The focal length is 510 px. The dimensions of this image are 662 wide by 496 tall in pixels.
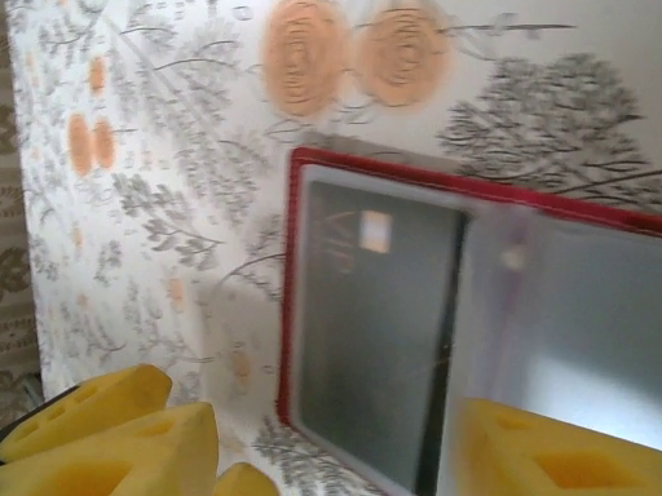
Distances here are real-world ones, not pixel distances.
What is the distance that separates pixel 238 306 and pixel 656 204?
15.8 cm

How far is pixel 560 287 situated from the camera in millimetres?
116

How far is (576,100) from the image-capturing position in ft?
0.35

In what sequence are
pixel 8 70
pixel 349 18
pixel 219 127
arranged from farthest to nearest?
pixel 8 70 > pixel 219 127 > pixel 349 18

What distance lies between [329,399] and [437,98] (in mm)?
99

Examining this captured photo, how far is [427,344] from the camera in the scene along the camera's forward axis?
0.14m

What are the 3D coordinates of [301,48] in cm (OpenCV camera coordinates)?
(-1.0, -6.5, 16.2)

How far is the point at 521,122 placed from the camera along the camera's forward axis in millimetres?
116

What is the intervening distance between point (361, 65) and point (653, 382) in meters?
0.11

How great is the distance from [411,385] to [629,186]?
7.4cm

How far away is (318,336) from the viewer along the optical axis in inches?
6.47

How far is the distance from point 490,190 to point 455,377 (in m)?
0.05

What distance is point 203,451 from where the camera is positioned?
3.39 inches

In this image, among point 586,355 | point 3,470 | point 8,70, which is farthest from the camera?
point 8,70

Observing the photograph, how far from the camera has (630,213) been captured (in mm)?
103

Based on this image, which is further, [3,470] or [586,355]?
[586,355]

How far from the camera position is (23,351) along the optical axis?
0.54 meters

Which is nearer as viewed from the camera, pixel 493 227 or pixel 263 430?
pixel 493 227

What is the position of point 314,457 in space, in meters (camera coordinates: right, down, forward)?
(-0.006, 0.080, 0.194)

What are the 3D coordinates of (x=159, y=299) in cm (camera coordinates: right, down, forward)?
(-9.1, 2.7, 26.9)

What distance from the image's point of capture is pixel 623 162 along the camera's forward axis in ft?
0.34

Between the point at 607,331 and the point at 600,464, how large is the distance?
0.05 meters
